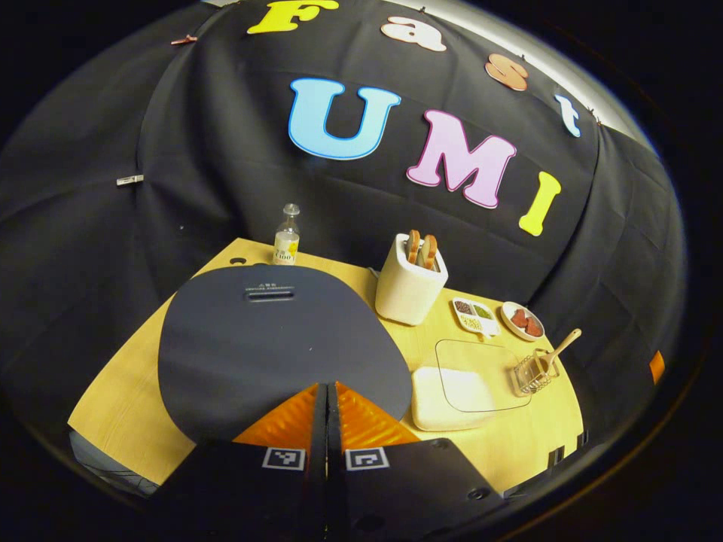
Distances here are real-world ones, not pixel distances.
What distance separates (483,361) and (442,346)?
163 mm

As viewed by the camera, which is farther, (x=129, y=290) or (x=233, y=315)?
(x=129, y=290)

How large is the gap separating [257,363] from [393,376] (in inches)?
4.30

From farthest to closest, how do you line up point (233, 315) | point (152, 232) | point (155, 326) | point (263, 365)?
1. point (152, 232)
2. point (155, 326)
3. point (233, 315)
4. point (263, 365)

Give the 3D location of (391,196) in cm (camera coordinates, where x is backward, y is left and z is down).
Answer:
(-72.0, -9.9, -26.3)

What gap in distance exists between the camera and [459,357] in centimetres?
42.5

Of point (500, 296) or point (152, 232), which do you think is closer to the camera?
point (152, 232)

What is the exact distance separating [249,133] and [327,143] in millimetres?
250

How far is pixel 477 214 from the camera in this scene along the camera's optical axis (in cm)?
75.3

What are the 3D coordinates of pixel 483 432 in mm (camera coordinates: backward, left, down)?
(-307, -246, 334)

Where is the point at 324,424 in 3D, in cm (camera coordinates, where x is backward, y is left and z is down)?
(-9.6, 1.5, 8.7)

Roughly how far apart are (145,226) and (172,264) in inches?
7.96

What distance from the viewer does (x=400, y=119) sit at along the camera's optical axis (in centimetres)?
59.3

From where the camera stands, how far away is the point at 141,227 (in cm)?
57.5

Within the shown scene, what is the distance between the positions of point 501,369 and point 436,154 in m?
0.701

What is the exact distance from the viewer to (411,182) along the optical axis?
2.294ft

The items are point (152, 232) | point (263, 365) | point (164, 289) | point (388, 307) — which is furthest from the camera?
point (164, 289)

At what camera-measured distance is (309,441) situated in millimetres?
79

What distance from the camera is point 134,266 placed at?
1.896 ft

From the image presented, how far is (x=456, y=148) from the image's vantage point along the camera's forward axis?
25.21 inches

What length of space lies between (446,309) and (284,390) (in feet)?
2.058

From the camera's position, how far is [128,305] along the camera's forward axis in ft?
1.849

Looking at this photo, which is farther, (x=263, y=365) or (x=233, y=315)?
(x=233, y=315)
